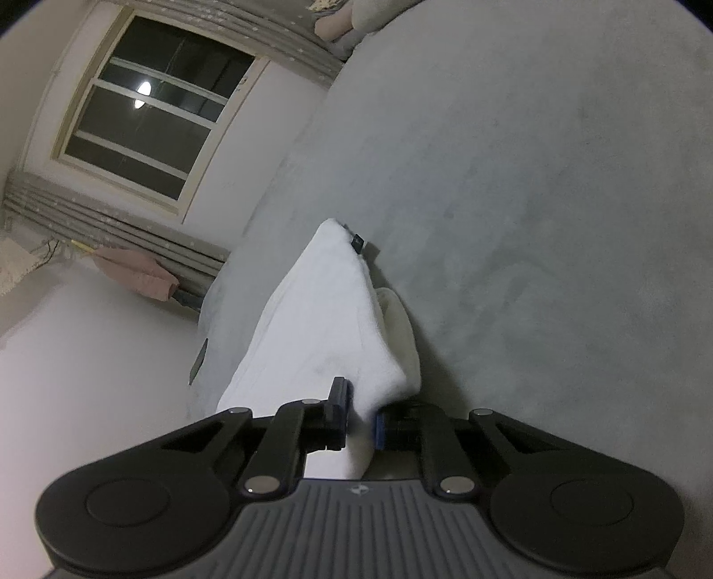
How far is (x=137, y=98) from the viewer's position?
1740 millimetres

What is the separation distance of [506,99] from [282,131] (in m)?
2.31

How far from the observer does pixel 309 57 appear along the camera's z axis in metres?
1.72

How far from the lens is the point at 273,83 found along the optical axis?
6.184ft

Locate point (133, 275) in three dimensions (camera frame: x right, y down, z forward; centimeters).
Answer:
(-154.7, -25.4, 190.2)

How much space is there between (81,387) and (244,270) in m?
1.40

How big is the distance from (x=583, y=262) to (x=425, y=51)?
0.41 metres

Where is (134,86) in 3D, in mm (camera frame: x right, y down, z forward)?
(-1728, -1738, 1686)

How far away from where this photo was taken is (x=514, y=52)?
0.17 m

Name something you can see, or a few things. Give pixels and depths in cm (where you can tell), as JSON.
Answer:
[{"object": "small dark tag", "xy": [357, 242], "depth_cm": 24.9}, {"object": "folded white garment", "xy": [321, 321]}]

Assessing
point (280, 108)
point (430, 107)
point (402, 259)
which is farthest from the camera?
point (280, 108)

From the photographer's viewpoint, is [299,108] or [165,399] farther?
[299,108]

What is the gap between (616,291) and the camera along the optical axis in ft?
0.28

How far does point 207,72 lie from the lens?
1.83 metres

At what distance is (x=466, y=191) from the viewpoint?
0.17 meters

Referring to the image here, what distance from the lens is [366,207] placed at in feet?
0.95

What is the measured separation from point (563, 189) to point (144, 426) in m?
1.93

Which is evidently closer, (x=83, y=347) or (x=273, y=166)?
(x=83, y=347)
